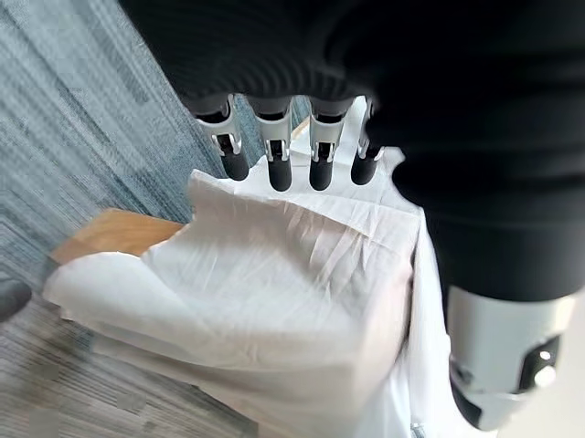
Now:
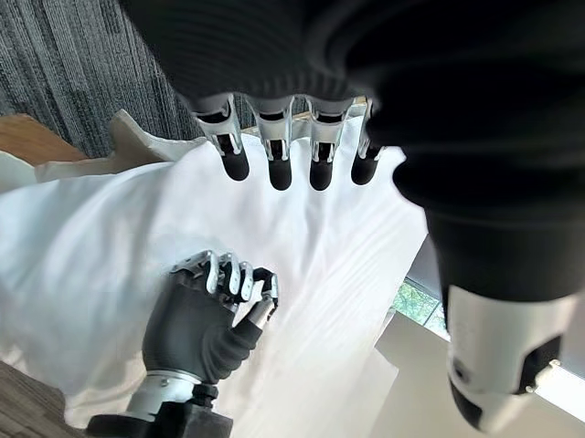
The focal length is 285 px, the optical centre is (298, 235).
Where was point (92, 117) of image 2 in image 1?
[158, 186]
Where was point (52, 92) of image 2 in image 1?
[121, 179]
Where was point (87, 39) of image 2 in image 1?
[127, 120]
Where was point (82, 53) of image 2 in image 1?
[129, 134]
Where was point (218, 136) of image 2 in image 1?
on the gripper
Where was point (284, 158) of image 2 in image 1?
on the gripper
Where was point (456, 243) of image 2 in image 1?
on the gripper
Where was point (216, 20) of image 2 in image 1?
on the gripper
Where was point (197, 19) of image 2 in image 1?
on the gripper
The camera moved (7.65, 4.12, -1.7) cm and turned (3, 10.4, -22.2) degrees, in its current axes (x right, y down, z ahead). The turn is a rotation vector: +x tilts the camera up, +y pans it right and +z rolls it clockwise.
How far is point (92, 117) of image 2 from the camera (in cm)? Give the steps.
Same point in image 1: (158, 186)
Lens distortion: small
Corrected for the turn = (158, 186) rotated by (-3, -10.4, 22.2) degrees = (121, 132)
Parallax in x = 121 - 92 = 29 px
Pixels from centre = 121 - 298 = -177 px
Depth = (focal length * move right - pixels from centre * move ahead) / parallax = (285 * 7.65 - (-177) * (-1.7)) / 29 = (2180.25 - 300.9) / 29 = 1879.35 / 29 = 64.8 cm
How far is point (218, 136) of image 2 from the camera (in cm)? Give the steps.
Same point in image 1: it moves with the camera, so can't triangulate
Estimated depth: about 14.2 cm
